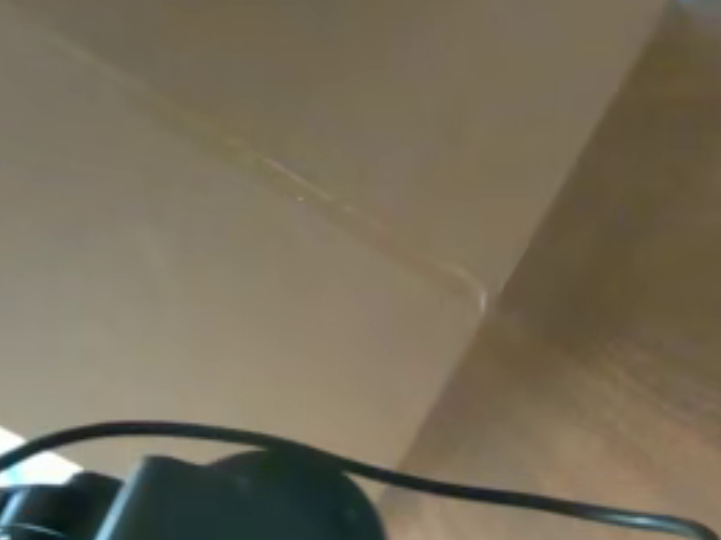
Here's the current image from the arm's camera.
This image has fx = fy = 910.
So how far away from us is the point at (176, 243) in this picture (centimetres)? Depth: 100.3 centimetres.
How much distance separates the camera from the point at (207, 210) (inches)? Estimated at 39.5 inches.
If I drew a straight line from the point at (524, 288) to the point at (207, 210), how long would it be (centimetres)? About 35.9 centimetres, straight-line.
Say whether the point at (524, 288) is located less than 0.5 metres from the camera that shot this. no
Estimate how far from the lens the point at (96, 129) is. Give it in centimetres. About 97.9 centimetres from the camera.
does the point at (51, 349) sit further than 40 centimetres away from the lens yes
